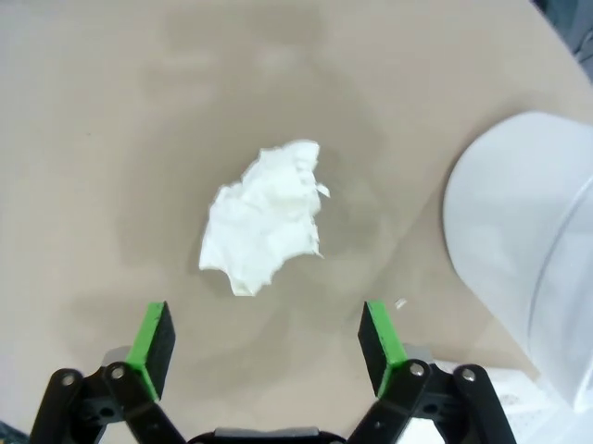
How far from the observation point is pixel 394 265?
0.217 metres

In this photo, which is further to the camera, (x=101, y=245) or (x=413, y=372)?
(x=101, y=245)

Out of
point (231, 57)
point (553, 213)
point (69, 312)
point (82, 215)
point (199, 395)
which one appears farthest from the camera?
point (199, 395)

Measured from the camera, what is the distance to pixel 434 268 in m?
0.225

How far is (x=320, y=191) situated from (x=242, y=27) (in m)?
0.097

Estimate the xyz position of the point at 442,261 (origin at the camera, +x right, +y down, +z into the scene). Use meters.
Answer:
(0.103, 0.022, 0.224)

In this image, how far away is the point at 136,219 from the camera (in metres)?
0.176

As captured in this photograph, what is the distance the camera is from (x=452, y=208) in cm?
19.0

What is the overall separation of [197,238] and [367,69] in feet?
0.432

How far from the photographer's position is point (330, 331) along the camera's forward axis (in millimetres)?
234

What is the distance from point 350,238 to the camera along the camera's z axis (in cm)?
20.3

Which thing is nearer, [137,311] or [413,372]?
[413,372]

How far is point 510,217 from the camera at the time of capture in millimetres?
142

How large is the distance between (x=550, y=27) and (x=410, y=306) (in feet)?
0.784

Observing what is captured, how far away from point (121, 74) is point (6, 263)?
0.509 feet

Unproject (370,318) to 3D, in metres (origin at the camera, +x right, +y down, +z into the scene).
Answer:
(0.028, 0.034, 0.125)

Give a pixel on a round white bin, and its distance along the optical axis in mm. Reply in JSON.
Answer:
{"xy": [528, 231], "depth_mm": 130}

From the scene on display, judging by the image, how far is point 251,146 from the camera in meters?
0.170
